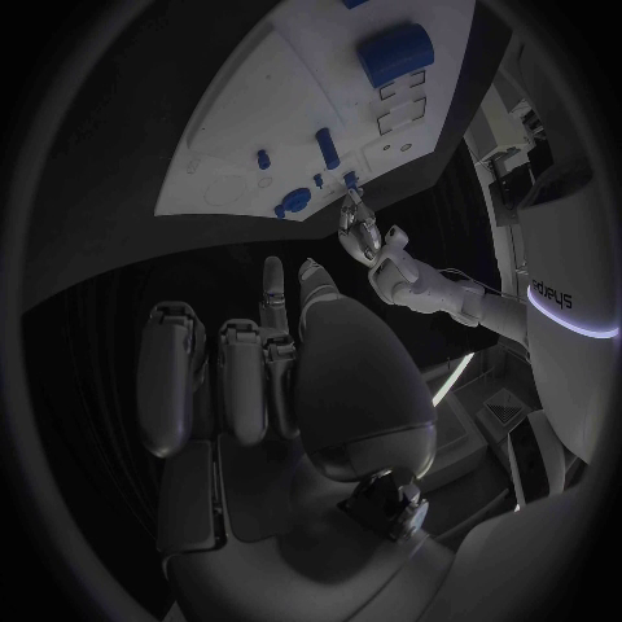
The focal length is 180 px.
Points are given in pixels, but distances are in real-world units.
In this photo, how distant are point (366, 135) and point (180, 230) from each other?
1.067 feet

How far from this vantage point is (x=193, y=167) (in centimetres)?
14.3

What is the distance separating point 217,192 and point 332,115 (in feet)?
0.558

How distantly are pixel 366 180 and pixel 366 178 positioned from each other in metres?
0.017

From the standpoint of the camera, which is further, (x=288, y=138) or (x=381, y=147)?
(x=381, y=147)

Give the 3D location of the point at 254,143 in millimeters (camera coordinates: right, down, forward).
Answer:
(-54, -136, 141)

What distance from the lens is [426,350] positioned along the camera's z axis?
1.164 metres

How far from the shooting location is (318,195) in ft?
1.185

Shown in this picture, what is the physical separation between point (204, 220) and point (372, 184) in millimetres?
418

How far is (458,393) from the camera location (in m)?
1.849

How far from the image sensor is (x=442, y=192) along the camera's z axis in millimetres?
999

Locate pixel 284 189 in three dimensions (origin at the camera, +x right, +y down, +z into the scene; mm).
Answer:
(-41, -173, 283)

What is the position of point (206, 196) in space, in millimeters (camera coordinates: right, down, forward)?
(-142, -128, 200)

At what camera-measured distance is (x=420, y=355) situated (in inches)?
46.61

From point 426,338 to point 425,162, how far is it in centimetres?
113.1

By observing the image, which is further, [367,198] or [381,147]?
[367,198]

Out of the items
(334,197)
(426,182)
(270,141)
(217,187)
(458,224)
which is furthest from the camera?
(458,224)

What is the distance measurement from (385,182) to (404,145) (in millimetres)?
193

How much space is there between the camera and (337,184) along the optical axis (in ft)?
1.115

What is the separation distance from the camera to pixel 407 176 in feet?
1.351

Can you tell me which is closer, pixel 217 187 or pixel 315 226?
pixel 217 187

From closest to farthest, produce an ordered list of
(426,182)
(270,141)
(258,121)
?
1. (258,121)
2. (270,141)
3. (426,182)

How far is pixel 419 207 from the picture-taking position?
108.2cm
